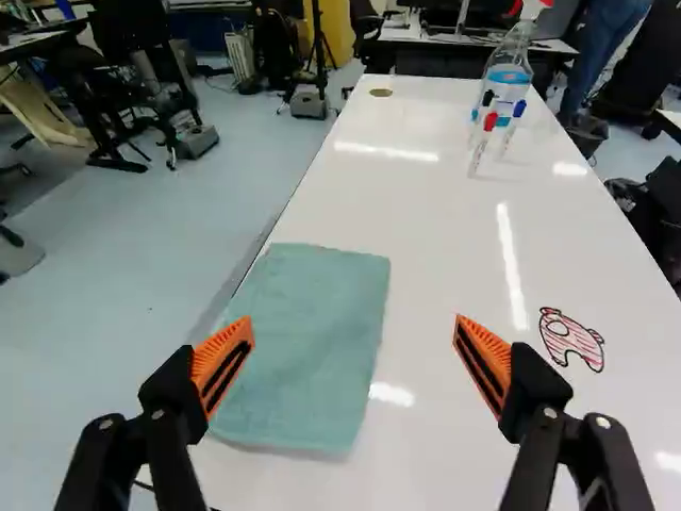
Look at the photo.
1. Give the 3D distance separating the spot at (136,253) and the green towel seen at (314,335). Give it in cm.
approx 166 cm
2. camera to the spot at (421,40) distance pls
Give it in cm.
I'd estimate 137 cm.
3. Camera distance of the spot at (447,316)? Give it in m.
It's 0.31 m away.
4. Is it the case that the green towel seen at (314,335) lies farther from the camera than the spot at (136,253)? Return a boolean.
False
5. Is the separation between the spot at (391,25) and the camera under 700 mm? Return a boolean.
False
